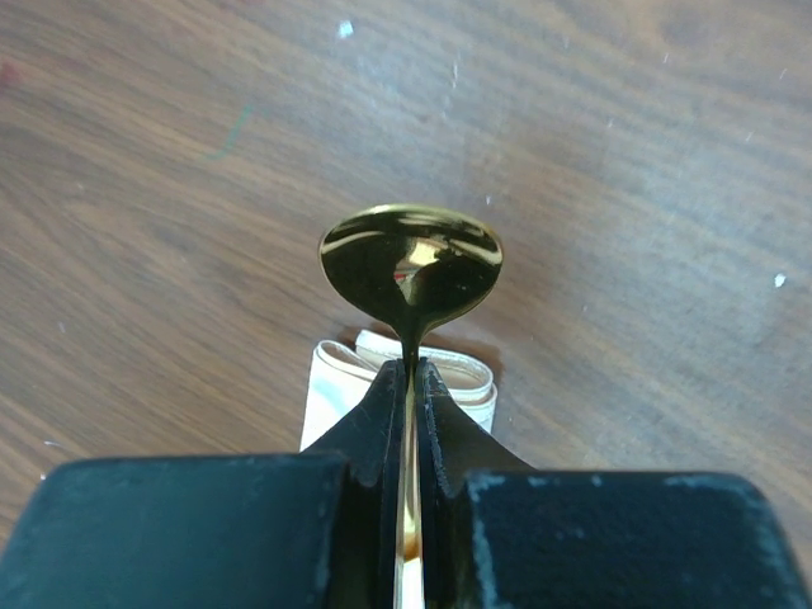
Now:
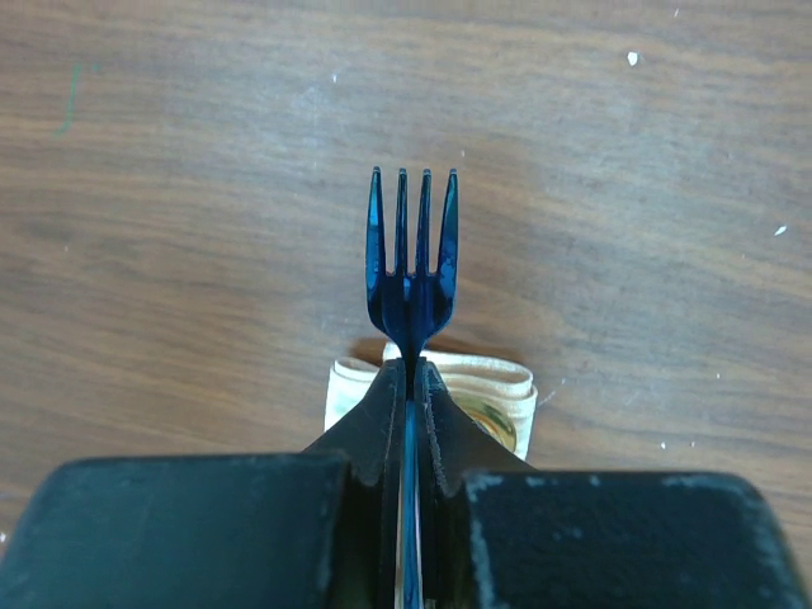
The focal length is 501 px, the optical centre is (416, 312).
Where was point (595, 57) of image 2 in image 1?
[741, 269]
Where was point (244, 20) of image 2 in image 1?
[420, 120]
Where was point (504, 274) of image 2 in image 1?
[582, 424]
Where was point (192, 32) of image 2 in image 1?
[367, 113]
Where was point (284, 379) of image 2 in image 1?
hidden
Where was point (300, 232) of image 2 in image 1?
hidden
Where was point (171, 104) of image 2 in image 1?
[325, 170]
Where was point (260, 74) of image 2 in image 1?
[419, 172]
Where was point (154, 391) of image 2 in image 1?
[222, 407]
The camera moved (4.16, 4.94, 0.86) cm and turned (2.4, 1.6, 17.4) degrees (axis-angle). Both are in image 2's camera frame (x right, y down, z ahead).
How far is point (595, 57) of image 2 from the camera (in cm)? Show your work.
Same point in image 1: (741, 269)
Lens distortion: small
With the camera's turn undone = (741, 269) rotated by (-2.4, -1.6, -17.4) degrees = (696, 199)
Parallax in y = 199 - 57 = 142 px
Pixels from centre = 199 - 312 = -113 px
Depth = (focal length * move down - pixels from centre * move ahead) / parallax = (501 * 4.94 - (-113) * 0.86) / 142 = (2474.94 - (-97.18)) / 142 = 2572.12 / 142 = 18.1 cm
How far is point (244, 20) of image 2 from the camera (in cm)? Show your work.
Same point in image 1: (420, 120)
Lens distortion: small
With the camera's turn undone = (420, 120) rotated by (-2.4, -1.6, -17.4) degrees = (353, 153)
Parallax in y = 153 - 20 = 133 px
Pixels from centre = 153 - 312 = -159 px
Depth = (focal length * move down - pixels from centre * move ahead) / parallax = (501 * 4.94 - (-159) * 0.86) / 133 = (2474.94 - (-136.74)) / 133 = 2611.68 / 133 = 19.6 cm
